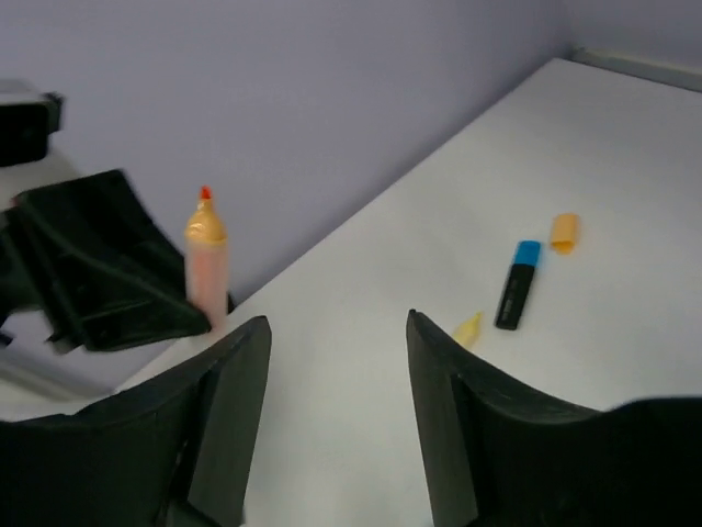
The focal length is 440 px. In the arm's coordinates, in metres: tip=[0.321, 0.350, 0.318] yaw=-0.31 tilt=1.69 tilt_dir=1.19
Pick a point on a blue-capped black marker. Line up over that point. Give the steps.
Blue-capped black marker: at (522, 269)
Spot straight below the gripper: below the picture
Gap right in the picture ≈ 0.057 m
Gap up in the picture ≈ 0.238 m
Picture right, in the arm's axes = (cos(yaw), sin(yaw)) = (cos(-0.31), sin(-0.31)) = (0.952, -0.305)
Picture up, in the arm's axes = (-sin(yaw), cos(yaw)) = (0.305, 0.952)
Move = gap right × picture right + gap up × picture up = 0.057 × (0.952, -0.305) + 0.238 × (0.305, 0.952) = (0.127, 0.209) m
Target = tip + move = (0.321, 0.350) + (0.127, 0.209) = (0.448, 0.559) m
Distance to move = √(0.127² + 0.209²) = 0.245 m
Lined up to begin with (within 0.02 m)? 0.245 ≥ 0.02, so no
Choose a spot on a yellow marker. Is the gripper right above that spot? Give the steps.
Yellow marker: at (466, 334)
Spot straight below the gripper: below the picture
Gap right in the picture ≈ -0.019 m
Gap up in the picture ≈ 0.190 m
Picture right, in the arm's axes = (cos(yaw), sin(yaw)) = (cos(-0.31), sin(-0.31)) = (0.952, -0.305)
Picture up, in the arm's axes = (-sin(yaw), cos(yaw)) = (0.305, 0.952)
Move = gap right × picture right + gap up × picture up = -0.019 × (0.952, -0.305) + 0.190 × (0.305, 0.952) = (0.040, 0.187) m
Target = tip + move = (0.321, 0.350) + (0.040, 0.187) = (0.361, 0.537) m
Distance to move = √(0.040² + 0.187²) = 0.191 m
Lined up (within 0.02 m)? 0.191 ≥ 0.02, so no
